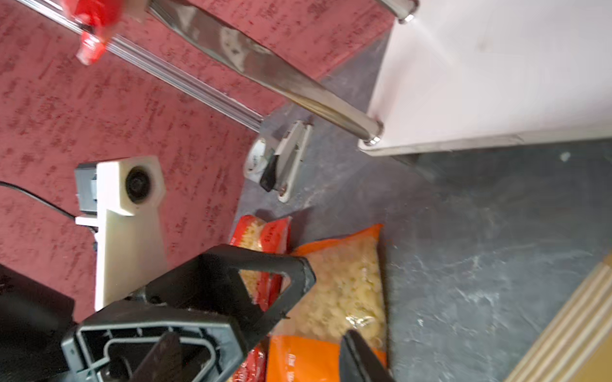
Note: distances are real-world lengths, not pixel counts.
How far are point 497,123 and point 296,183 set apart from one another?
0.388 m

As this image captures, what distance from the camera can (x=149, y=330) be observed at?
5.49 inches

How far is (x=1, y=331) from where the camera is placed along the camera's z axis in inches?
6.99

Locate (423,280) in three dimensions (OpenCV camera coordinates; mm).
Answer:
(113, 83, 359)

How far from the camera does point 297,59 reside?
0.710 metres

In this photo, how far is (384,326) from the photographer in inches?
14.37

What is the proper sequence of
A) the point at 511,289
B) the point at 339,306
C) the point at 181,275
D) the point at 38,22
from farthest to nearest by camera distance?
the point at 38,22
the point at 339,306
the point at 511,289
the point at 181,275

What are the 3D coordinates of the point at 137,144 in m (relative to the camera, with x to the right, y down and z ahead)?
(-0.420, -0.109, 0.753)

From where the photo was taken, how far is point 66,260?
0.638 m

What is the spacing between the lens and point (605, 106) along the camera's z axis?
229mm

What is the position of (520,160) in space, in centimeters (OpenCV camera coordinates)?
(18.8, -2.8, 32.7)

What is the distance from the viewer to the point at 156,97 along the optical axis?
79.6 cm

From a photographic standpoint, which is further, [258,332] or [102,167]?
[258,332]

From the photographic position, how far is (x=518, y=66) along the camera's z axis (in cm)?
28.2

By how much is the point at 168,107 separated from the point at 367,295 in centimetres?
68.9

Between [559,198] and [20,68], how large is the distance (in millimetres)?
925

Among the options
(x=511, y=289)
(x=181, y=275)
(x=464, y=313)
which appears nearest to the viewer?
(x=181, y=275)

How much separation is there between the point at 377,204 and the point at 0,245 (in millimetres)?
711

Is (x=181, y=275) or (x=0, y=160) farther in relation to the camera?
(x=0, y=160)

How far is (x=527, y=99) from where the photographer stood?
0.267m

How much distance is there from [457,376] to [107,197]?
30.4cm

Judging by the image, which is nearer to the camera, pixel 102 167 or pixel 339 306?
pixel 102 167

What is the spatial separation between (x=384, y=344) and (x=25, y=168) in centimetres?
73.8
